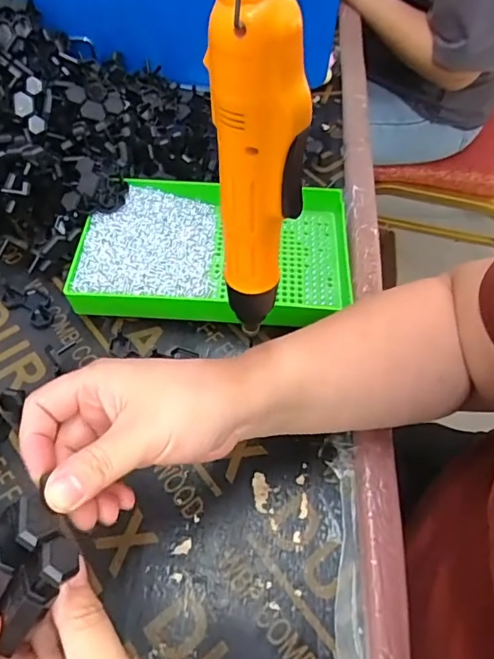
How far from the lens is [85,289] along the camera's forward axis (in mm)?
433

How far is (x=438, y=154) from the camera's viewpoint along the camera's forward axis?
103.9 centimetres

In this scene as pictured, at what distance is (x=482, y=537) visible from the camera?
14.40 inches

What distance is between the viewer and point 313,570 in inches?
14.16

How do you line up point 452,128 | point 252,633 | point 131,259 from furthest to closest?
point 452,128
point 131,259
point 252,633

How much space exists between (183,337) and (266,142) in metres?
0.259

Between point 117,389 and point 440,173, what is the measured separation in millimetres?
941

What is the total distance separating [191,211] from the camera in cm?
50.5

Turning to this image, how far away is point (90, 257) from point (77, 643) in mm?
303

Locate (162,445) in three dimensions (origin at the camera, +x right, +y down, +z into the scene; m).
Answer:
(-0.045, 0.060, 0.272)

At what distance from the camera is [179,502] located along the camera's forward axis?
379mm

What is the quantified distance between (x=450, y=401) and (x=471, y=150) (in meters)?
0.851

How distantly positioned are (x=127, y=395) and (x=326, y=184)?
0.385 meters

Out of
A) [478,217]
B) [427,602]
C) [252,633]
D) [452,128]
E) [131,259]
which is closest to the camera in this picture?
[252,633]

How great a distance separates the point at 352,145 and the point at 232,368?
39.0 cm

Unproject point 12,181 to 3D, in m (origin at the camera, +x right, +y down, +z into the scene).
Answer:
(-0.212, -0.134, 0.448)

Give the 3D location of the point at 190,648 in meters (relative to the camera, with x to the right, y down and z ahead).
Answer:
(-0.036, 0.196, 0.333)

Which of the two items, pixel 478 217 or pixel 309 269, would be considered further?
pixel 478 217

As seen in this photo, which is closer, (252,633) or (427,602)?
(252,633)

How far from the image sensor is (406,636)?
335 millimetres

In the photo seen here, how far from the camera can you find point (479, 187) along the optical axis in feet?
3.389

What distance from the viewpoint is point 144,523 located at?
372 millimetres

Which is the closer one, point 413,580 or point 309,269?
point 413,580
